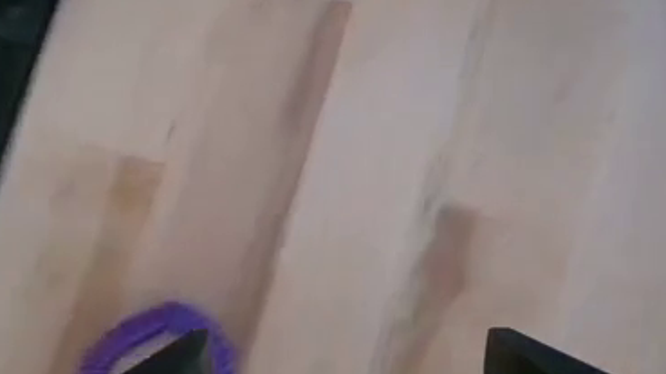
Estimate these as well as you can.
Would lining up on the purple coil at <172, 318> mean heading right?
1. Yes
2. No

2

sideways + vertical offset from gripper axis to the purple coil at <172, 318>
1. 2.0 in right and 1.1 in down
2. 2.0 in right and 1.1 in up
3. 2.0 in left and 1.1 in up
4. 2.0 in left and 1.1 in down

4

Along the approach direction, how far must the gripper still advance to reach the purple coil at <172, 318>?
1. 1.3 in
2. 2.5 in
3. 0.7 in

2

